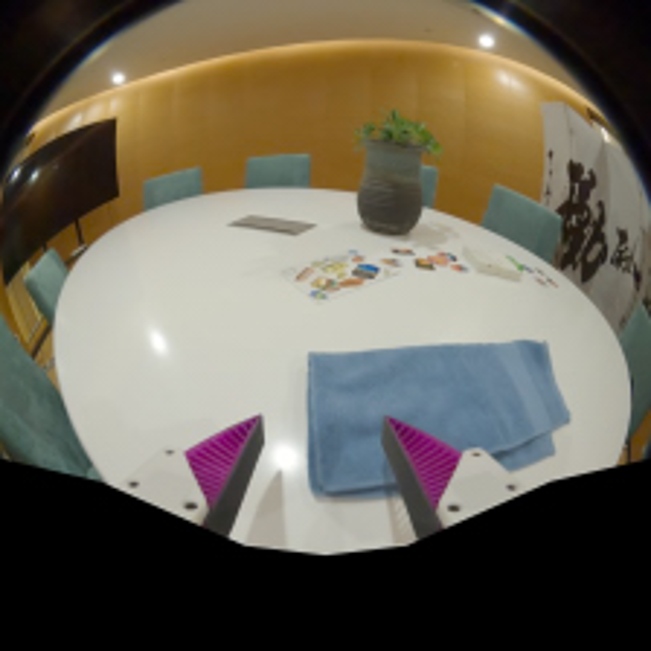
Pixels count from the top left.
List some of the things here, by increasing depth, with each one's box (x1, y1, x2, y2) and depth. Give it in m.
1. blue towel: [308, 340, 570, 497], 0.253 m
2. green plant: [355, 110, 442, 157], 0.485 m
3. sticker sheet: [282, 250, 404, 302], 0.493 m
4. white box: [462, 247, 523, 282], 0.540 m
5. colorful sticker: [427, 253, 450, 267], 0.588 m
6. gray vase: [357, 140, 424, 235], 0.597 m
7. teal chair: [421, 166, 439, 209], 1.276 m
8. teal chair: [142, 169, 203, 209], 1.492 m
9. teal chair: [244, 154, 311, 189], 1.549 m

